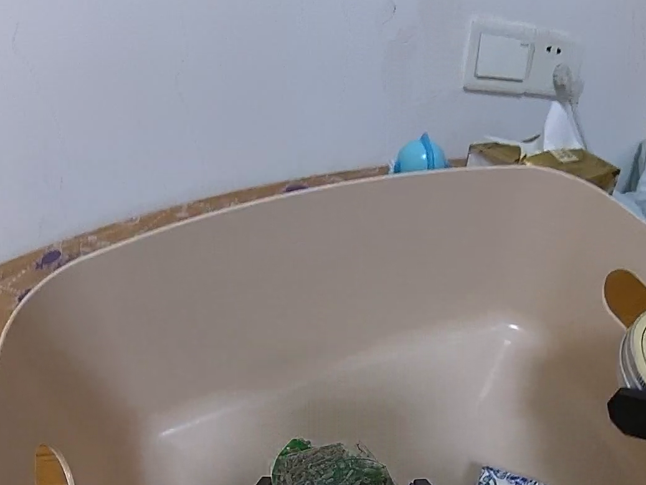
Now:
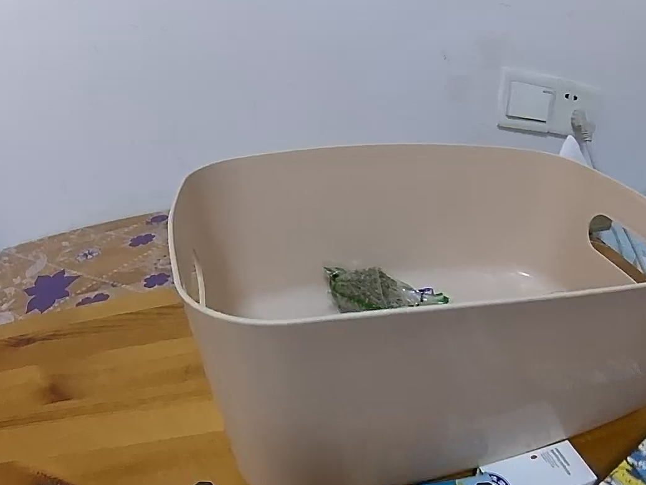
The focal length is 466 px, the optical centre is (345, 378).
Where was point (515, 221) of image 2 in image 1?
[502, 263]
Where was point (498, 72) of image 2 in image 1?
[464, 23]
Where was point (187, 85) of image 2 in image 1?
[58, 86]
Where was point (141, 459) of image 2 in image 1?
out of view
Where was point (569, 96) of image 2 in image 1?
[550, 49]
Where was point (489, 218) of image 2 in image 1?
[467, 264]
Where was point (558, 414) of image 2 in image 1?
out of view
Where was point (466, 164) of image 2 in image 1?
[436, 201]
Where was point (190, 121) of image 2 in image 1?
[69, 130]
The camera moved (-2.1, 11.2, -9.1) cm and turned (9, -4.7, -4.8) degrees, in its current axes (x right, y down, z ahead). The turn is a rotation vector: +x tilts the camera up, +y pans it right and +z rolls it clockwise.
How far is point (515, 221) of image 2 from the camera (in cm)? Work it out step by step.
In image 1: (502, 263)
Lens distortion: too large to triangulate
Depth ≈ 35.4 cm
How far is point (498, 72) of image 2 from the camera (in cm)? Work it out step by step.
In image 1: (464, 23)
Lens distortion: too large to triangulate
Depth ≈ 48.6 cm
